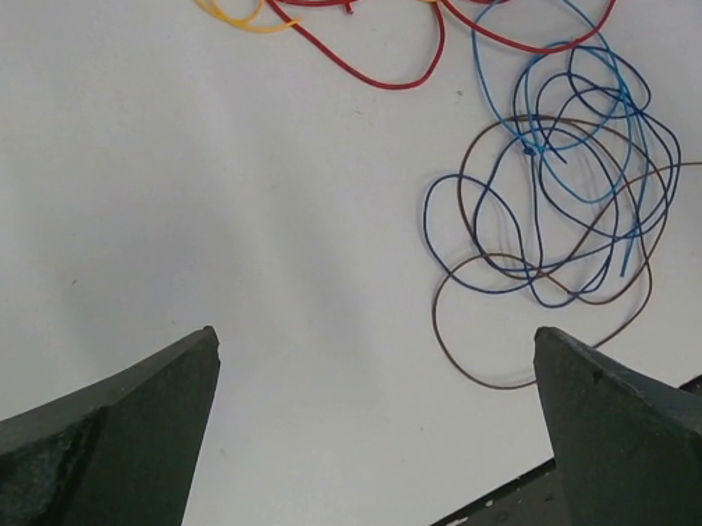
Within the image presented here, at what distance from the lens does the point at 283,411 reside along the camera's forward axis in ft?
1.042

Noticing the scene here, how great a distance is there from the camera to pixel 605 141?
0.374 meters

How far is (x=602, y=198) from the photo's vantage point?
1.154 feet

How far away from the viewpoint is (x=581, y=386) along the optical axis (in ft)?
0.365

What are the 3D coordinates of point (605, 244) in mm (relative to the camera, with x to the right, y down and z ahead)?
(177, -13, 369)

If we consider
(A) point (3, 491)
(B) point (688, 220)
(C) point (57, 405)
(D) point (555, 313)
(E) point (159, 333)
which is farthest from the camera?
(B) point (688, 220)

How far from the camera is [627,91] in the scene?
377mm

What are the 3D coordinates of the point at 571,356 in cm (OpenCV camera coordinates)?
(4.9, 2.1, 11.9)

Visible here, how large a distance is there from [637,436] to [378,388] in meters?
0.250

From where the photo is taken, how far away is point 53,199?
0.299m

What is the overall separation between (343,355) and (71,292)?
153 mm

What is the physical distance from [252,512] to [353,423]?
0.075m

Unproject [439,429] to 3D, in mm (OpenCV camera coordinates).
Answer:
(56, 105, 337)

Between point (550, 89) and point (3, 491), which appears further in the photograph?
point (550, 89)

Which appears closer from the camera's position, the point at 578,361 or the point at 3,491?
the point at 3,491

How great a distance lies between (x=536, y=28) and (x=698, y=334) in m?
0.249

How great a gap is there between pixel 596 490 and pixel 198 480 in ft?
0.834

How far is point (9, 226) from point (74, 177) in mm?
41

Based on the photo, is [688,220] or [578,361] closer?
[578,361]

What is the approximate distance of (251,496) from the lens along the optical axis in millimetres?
311

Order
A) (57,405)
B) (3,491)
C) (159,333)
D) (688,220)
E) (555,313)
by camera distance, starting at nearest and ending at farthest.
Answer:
(3,491) → (57,405) → (159,333) → (555,313) → (688,220)

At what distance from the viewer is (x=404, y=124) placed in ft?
1.127

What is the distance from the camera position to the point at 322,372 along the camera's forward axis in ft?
1.062
